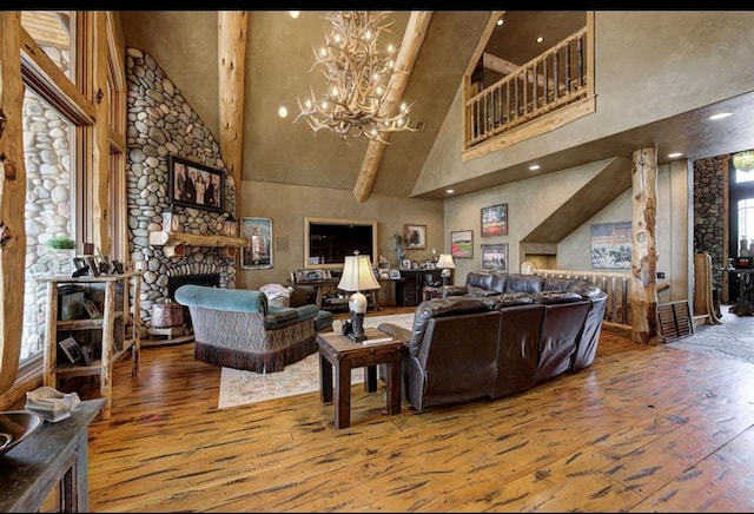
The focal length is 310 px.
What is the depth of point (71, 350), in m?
2.46
